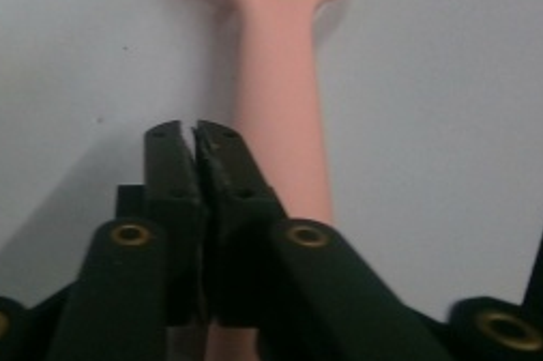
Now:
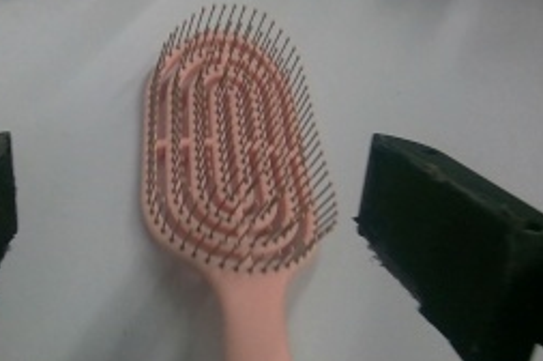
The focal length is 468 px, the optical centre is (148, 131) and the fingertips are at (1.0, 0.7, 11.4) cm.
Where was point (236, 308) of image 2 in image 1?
[258, 13]
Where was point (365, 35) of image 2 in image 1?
out of view
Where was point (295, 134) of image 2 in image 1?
out of view
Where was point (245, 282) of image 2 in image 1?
out of view
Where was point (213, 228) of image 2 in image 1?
out of view
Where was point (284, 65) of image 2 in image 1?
out of view
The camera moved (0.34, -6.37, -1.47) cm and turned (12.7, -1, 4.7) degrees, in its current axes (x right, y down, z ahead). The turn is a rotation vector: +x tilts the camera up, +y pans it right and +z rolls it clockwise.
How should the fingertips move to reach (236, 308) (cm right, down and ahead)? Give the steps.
Match in image 1: (258, 13)
Lens distortion: small
Corrected for the turn = (258, 13) rotated by (-12.7, 1, -4.7) degrees = (257, 110)
Parallax in y = 110 - 308 = -198 px
Pixels from centre = 110 - 131 = -21 px
Depth = (focal length × move down - pixels from centre × move ahead) / parallax = (468 × (-6.37) - (-21) × (-1.47)) / (-198) = (-2981.16 - 30.87) / (-198) = -3012.03 / (-198) = 15.2 cm
Right of the camera = (x - centre x) × depth / focal length = (236 - 148) × 15.2 / 468 = 2.9 cm
Down from the camera = (y - centre y) × depth / focal length = (308 - 131) × 15.2 / 468 = 5.7 cm
Offset = (right, down, depth) - fingertips = (2.9, 5.7, 15.2) - (1.0, 0.7, 11.4) = (1.9, 5.0, 3.8) cm
Between the fingers? no
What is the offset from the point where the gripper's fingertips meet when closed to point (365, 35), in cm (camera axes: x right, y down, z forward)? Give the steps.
Match in image 1: out of view, so can't triangulate
Depth by eye ≈ 26.9 cm
Right of the camera ≈ 12.6 cm
Down from the camera ≈ -5.6 cm
Offset = (right, down, depth) - fingertips = (12.6, -5.6, 26.9) - (1.0, 0.7, 11.4) = (11.6, -6.3, 15.5) cm
Between the fingers? no
